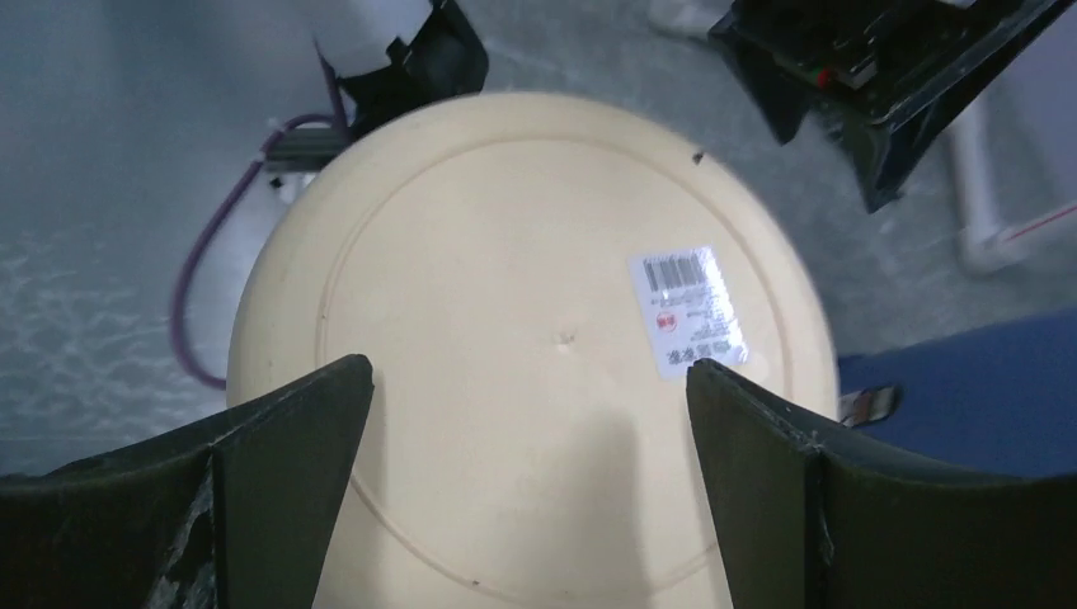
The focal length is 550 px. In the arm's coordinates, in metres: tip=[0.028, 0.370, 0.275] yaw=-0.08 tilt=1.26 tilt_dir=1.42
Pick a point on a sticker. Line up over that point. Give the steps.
Sticker: at (682, 294)
Going straight down, the gripper lands at: (516, 387)
Gap right in the picture ≈ 0.055 m
Gap up in the picture ≈ 0.035 m
Picture right, in the arm's axes = (cos(yaw), sin(yaw)) = (cos(-0.08), sin(-0.08)) = (0.997, -0.080)
Picture up, in the arm's axes = (-sin(yaw), cos(yaw)) = (0.080, 0.997)
Move = gap right × picture right + gap up × picture up = 0.055 × (0.997, -0.080) + 0.035 × (0.080, 0.997) = (0.058, 0.030) m
New position = tip + move = (0.028, 0.370) + (0.058, 0.030) = (0.086, 0.400) m
Distance to move = √(0.058² + 0.030²) = 0.065 m
Lined up already (within 0.02 m)? 0.065 ≥ 0.02, so no
